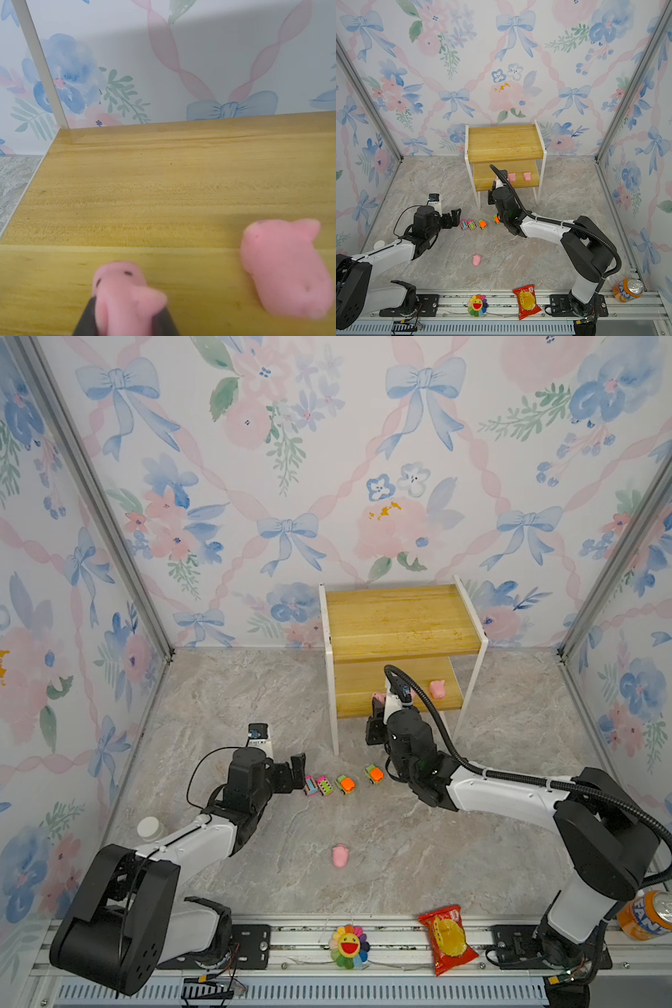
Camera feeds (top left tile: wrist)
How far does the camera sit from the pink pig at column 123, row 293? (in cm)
8.2cm
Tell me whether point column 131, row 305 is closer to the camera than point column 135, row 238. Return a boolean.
true
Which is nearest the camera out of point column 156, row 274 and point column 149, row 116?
point column 156, row 274
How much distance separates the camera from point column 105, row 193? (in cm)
18.3cm
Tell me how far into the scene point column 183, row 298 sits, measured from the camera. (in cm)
12.8cm
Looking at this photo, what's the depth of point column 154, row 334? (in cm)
7.4cm
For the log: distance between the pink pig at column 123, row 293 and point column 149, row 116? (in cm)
40.4cm
